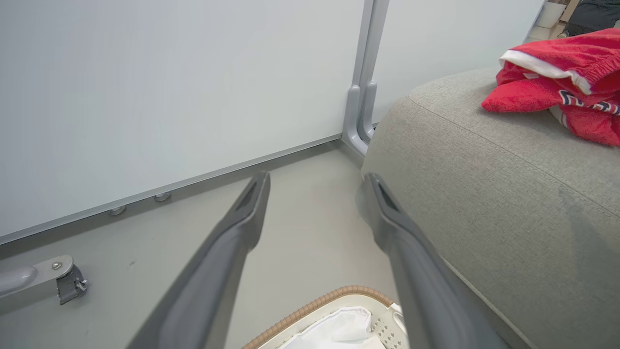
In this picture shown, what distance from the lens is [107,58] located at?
36.1 cm

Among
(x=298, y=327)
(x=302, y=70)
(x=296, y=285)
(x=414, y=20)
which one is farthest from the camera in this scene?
(x=414, y=20)

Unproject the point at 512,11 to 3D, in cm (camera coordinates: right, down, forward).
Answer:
(78.9, -60.3, 88.3)

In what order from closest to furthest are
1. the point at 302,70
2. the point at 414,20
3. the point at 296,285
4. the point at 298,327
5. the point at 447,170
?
the point at 298,327, the point at 447,170, the point at 296,285, the point at 302,70, the point at 414,20

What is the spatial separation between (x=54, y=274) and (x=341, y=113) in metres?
0.72

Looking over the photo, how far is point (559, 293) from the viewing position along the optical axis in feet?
0.88

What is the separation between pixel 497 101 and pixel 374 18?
397 mm

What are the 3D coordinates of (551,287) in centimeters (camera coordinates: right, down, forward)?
(29.6, 15.0, 27.2)

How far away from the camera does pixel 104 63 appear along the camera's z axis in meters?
0.36

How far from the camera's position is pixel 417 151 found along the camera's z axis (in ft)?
1.29

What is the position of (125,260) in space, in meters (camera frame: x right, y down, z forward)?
(-0.395, 0.202, 0.484)

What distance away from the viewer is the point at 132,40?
36.6 centimetres

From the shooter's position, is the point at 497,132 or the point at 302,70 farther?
the point at 302,70

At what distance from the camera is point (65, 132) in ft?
1.26

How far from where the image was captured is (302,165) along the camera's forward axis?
0.75 m

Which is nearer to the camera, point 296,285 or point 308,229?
point 296,285

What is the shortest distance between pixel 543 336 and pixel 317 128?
60.6 centimetres

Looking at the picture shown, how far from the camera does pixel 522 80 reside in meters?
0.32

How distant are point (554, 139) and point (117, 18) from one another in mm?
644

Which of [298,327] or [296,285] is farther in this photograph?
[296,285]

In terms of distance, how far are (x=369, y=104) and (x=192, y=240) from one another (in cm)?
61.7

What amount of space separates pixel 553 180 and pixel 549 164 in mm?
21

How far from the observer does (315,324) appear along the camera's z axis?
1.086 feet
